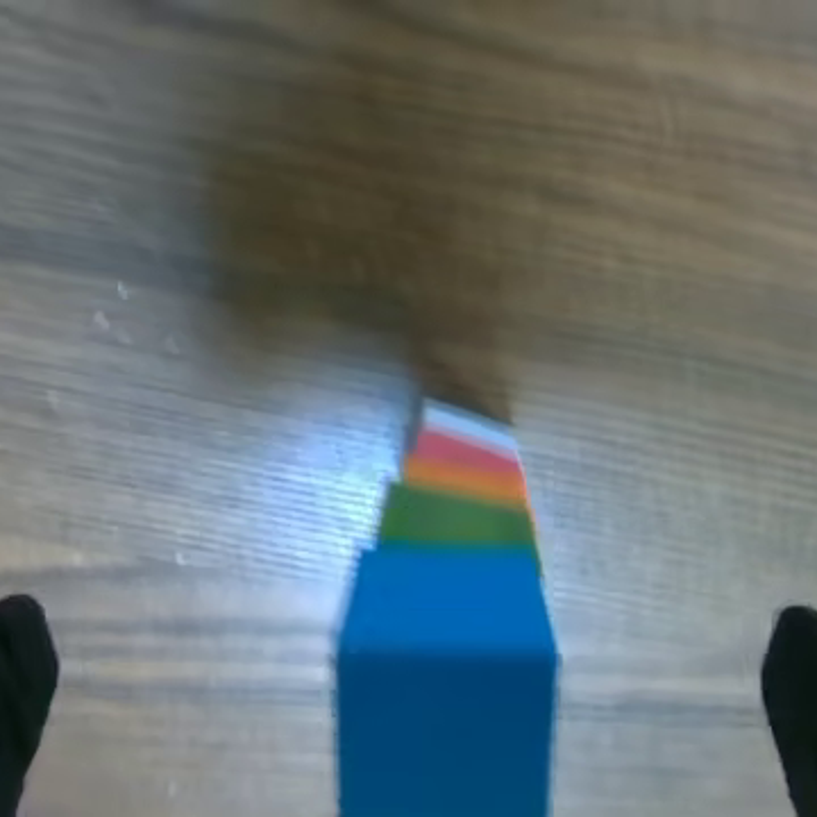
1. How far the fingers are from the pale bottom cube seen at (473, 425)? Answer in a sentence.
The straight-line distance between the gripper tips and the pale bottom cube seen at (473, 425) is 111 mm.
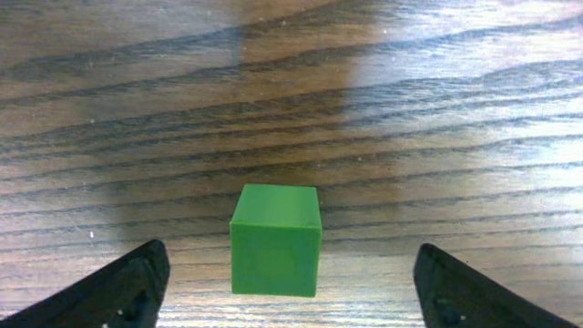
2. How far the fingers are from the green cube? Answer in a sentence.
The straight-line distance between the gripper tips and the green cube is 16 mm.
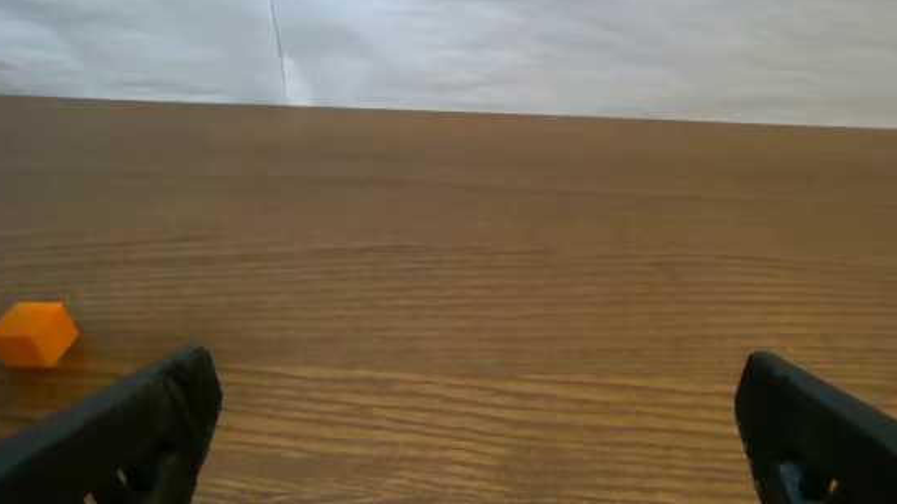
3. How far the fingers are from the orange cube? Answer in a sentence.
The straight-line distance between the gripper tips and the orange cube is 312 mm.
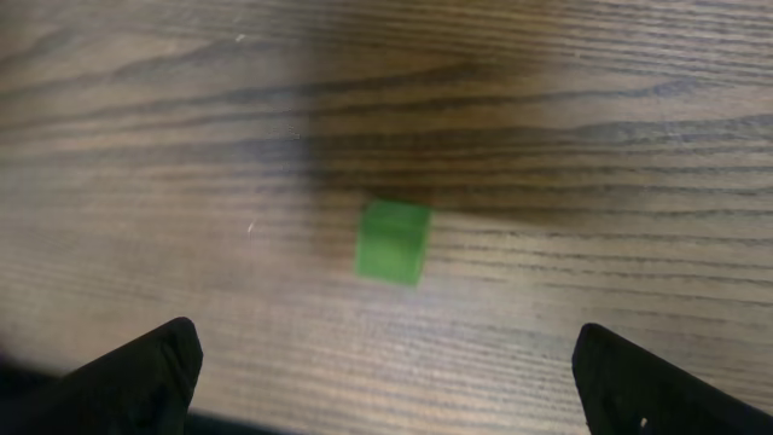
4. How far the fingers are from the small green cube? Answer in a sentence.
The straight-line distance between the gripper tips and the small green cube is 57 mm.
